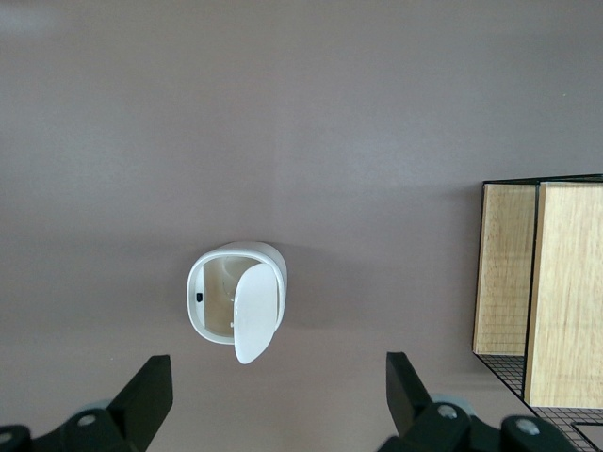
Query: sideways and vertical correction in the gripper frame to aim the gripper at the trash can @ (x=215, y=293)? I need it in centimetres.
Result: 12.2 centimetres left, 8.8 centimetres down.
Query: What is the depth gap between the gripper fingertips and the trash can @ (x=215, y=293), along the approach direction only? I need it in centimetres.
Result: Approximately 35.5 centimetres.
